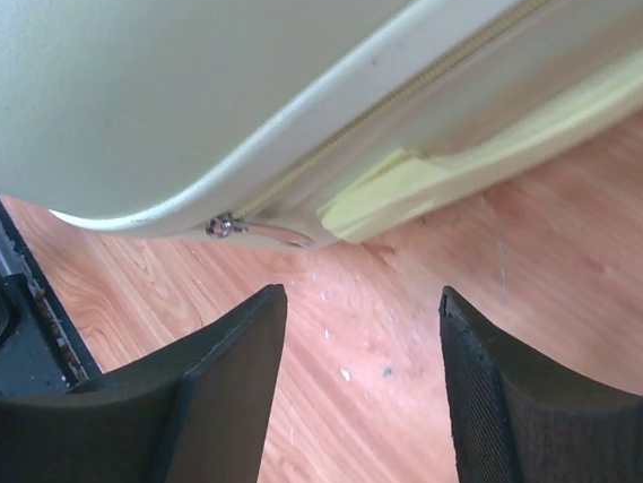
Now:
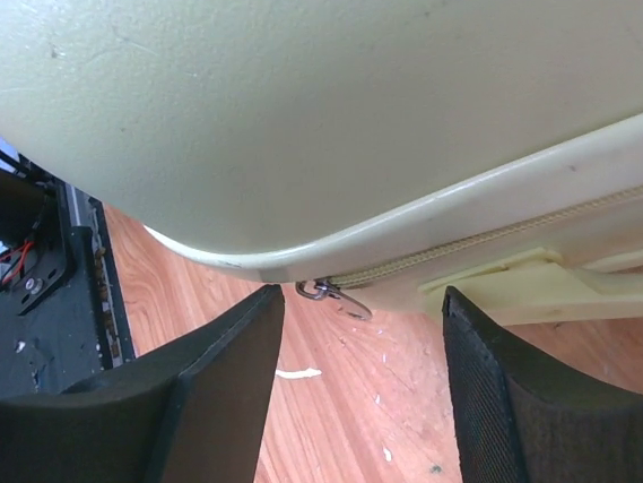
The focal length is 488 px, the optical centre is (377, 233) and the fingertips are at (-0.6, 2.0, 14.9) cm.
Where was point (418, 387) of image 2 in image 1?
[357, 311]
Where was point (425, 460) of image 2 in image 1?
[377, 368]
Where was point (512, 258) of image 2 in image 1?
[381, 164]
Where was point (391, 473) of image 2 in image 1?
[353, 389]
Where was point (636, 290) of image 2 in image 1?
[475, 157]
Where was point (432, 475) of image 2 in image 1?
[386, 378]
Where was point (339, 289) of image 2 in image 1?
[241, 221]
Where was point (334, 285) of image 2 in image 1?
[236, 219]
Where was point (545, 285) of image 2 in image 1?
[410, 178]
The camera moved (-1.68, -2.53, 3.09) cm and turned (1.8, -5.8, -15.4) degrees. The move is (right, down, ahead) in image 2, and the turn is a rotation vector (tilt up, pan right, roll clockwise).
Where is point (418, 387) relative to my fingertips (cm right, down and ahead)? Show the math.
Match in image 1: (357, 311)
Lens distortion: small
With the camera's turn undone = (357, 311) rotated by (-1.8, 5.8, 15.4) degrees = (384, 325)
Disparity in y = 325 − 387 = -62 px
Pixels from centre = 325 − 233 = 92 px
Depth = (focal length × move down − pixels from centre × move ahead) / disparity = (488 × (-2.53) − 92 × 3.09) / (-62) = (-1234.64 − 284.28) / (-62) = -1518.92 / (-62) = 24.5 cm
Right of the camera = (x − centre x) × depth / focal length = (418 − 377) × 24.5 / 488 = 2.1 cm
Down from the camera = (y − centre y) × depth / focal length = (387 − 233) × 24.5 / 488 = 7.7 cm
Offset = (right, down, depth) − fingertips = (2.1, 7.7, 24.5) − (-0.6, 2.0, 14.9) = (2.7, 5.7, 9.6) cm
Would the fingertips close on that exact spot? no
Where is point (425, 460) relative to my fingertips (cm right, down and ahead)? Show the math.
Match in image 1: (377, 368)
Lens distortion: small
With the camera's turn undone = (377, 368) rotated by (-1.8, 5.8, 15.4) degrees = (388, 386)
Disparity in y = 386 − 460 = -74 px
Pixels from centre = 386 − 233 = 153 px
Depth = (focal length × move down − pixels from centre × move ahead) / disparity = (488 × (-2.53) − 153 × 3.09) / (-74) = (-1234.64 − 472.77) / (-74) = -1707.41 / (-74) = 23.1 cm
Right of the camera = (x − centre x) × depth / focal length = (425 − 377) × 23.1 / 488 = 2.3 cm
Down from the camera = (y − centre y) × depth / focal length = (460 − 233) × 23.1 / 488 = 10.7 cm
Offset = (right, down, depth) − fingertips = (2.3, 10.7, 23.1) − (-0.6, 2.0, 14.9) = (2.9, 8.7, 8.2) cm
Would the fingertips close on that exact spot? no
